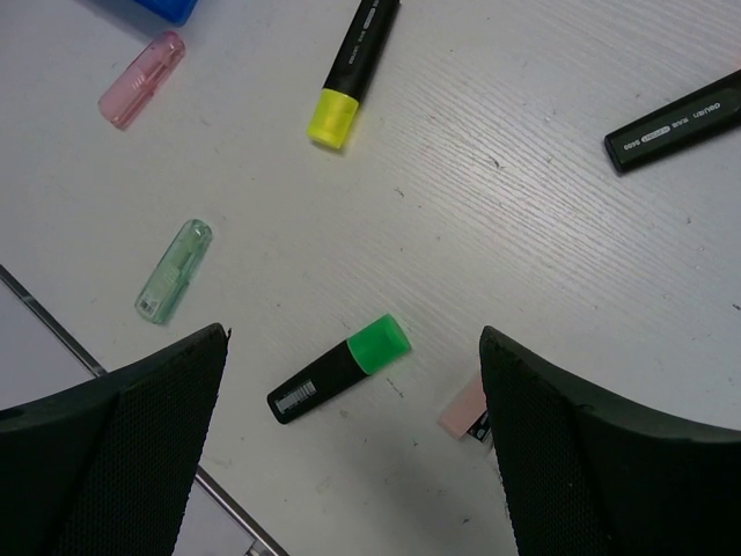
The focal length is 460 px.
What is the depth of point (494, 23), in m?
0.28
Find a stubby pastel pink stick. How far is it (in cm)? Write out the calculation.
Location: (130, 93)
Edge pixels: (108, 118), (178, 37)
Size in the image = √((178 - 108)² + (118 - 37)²) = 107 px
Actual size ≈ 8.4 cm
Depth = focal length · actual size / size in the image = 460 · 8.4 / 107 = 36.1 cm
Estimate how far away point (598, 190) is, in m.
0.26
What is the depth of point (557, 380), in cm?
9.9
